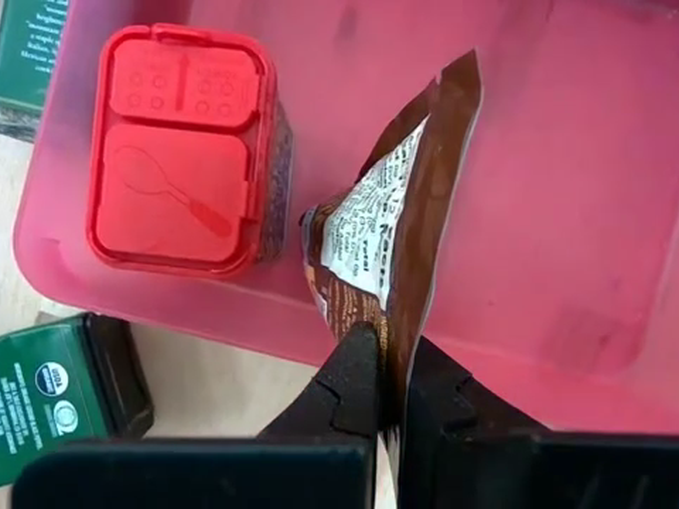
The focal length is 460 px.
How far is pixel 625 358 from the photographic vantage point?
8.27 inches

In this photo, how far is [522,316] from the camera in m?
0.208

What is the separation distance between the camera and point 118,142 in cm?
11.9

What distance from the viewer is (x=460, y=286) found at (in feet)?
0.679

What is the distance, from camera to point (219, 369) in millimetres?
205

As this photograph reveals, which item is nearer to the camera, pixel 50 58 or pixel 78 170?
pixel 78 170

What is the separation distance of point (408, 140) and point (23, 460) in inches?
7.34

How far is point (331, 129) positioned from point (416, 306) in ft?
0.453

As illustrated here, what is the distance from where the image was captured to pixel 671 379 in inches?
8.29

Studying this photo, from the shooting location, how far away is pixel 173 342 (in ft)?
0.669

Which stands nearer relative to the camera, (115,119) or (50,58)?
(115,119)

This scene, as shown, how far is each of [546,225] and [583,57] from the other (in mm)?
77

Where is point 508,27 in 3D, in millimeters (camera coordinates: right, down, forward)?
(75, -101, 204)

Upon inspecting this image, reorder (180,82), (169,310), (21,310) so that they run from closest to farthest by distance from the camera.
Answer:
1. (180,82)
2. (169,310)
3. (21,310)

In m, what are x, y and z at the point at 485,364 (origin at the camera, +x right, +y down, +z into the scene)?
(0.066, 0.050, 0.208)

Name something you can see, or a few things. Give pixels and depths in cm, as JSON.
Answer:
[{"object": "green tin", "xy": [9, 403], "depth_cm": 17.2}]

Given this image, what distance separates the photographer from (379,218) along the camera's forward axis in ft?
0.344

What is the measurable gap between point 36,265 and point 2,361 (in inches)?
2.64
